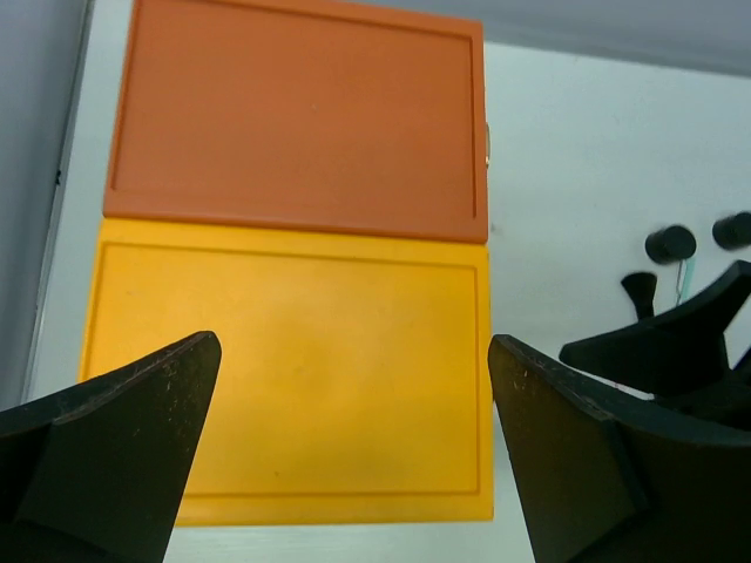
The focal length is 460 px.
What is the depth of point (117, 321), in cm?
24.8
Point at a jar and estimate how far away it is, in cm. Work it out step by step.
Position in the image: (670, 244)
Edges: (664, 228), (677, 262)
Span in the image = sqrt((677 - 664)^2 + (262 - 228)^2) = 36 px
True span: about 4.4 cm
Distance = focal length * true span / span in the image = 460 * 4.4 / 36 = 56.2 cm
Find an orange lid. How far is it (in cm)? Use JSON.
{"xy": [293, 117], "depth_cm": 28.6}
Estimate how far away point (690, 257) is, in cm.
54.6
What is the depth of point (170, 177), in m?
0.266
